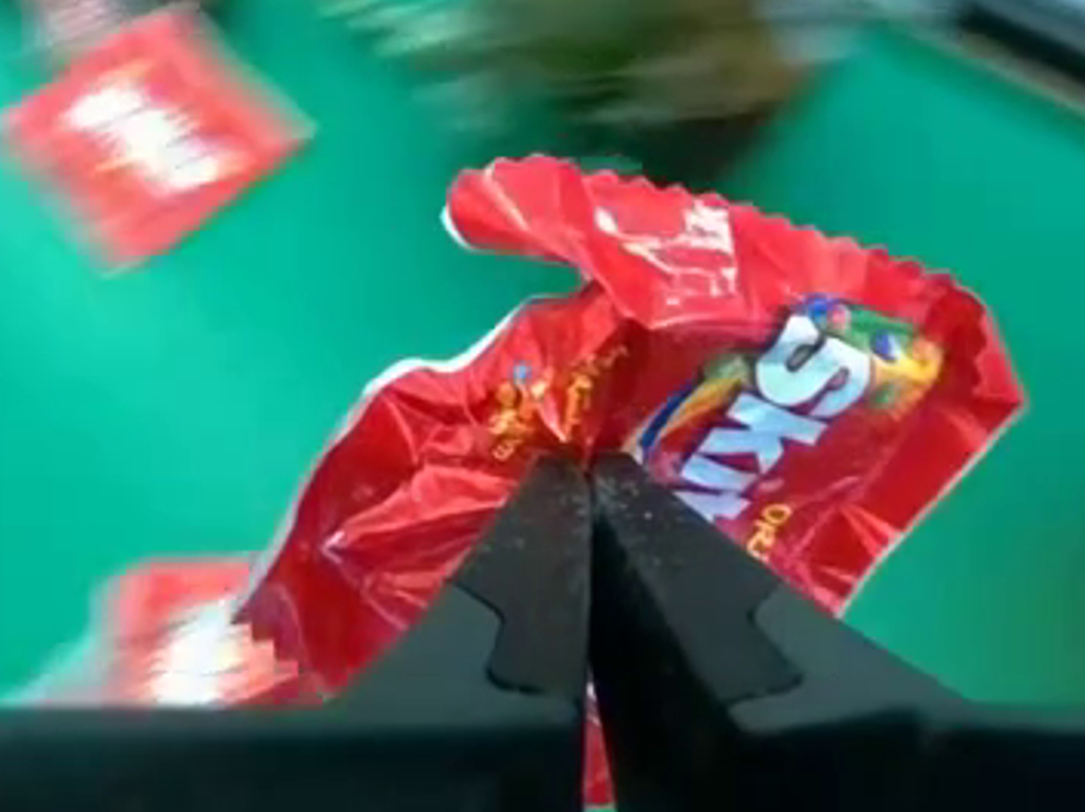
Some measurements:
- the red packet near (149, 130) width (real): 79 millimetres
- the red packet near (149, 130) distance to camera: 355 millimetres
